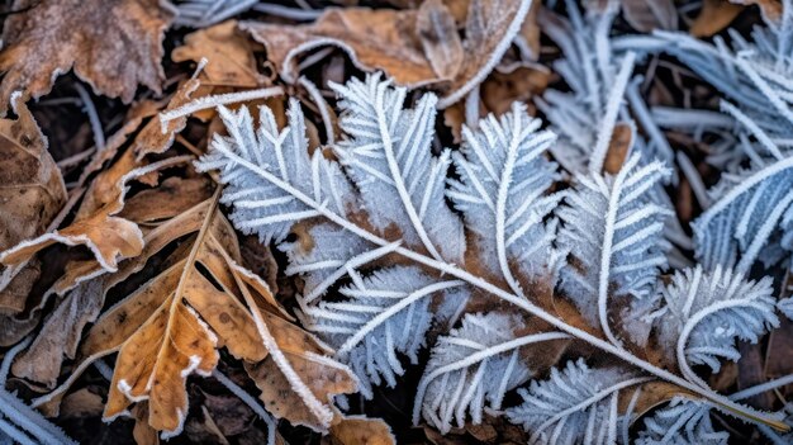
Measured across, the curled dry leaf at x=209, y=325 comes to 2.6 in.
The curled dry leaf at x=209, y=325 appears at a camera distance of 10.8 in.
